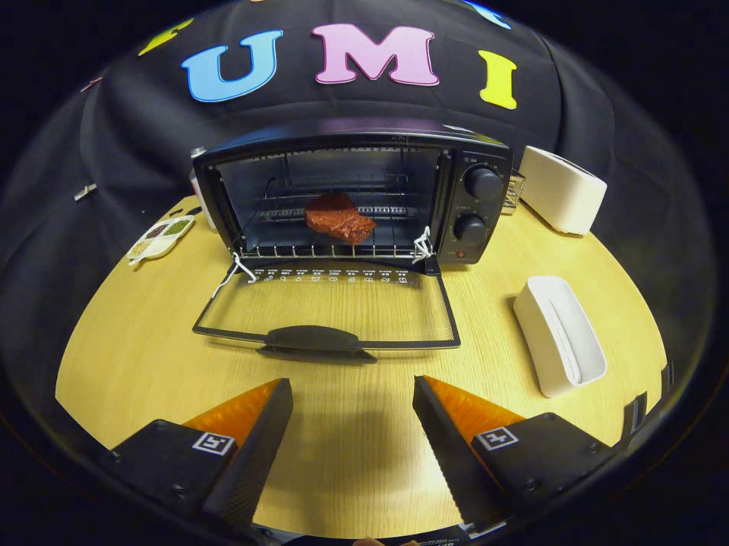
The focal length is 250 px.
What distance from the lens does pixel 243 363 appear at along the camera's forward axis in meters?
0.223

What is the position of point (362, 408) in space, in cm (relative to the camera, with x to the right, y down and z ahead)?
(0.0, 13.7, 19.0)

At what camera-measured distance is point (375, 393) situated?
202mm

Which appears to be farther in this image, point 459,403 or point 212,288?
point 212,288

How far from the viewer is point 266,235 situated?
0.340 metres

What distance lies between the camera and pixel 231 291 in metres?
0.302

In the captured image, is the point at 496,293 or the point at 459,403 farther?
the point at 496,293

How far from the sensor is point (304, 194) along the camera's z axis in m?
0.375

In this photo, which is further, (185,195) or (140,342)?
(185,195)

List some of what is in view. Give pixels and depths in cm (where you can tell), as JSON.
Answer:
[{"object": "small divided dish", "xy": [159, 239], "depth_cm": 39.7}, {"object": "wooden table", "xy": [144, 341], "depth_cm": 23.1}, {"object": "white box", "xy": [562, 189]}, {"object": "black toaster oven", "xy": [472, 208], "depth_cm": 24.0}, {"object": "wire rack", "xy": [327, 249]}, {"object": "dark handle", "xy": [314, 339], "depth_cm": 20.5}]

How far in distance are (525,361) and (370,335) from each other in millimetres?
177

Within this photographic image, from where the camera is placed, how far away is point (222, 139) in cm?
53.7

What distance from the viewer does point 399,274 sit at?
1.047 feet

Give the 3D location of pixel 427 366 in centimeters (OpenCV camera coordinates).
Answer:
(6.3, 10.4, 22.1)

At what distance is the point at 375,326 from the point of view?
10.22 inches

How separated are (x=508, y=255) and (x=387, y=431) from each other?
1.095 feet

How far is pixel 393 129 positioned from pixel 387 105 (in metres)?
0.527

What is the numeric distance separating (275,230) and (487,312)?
1.040ft
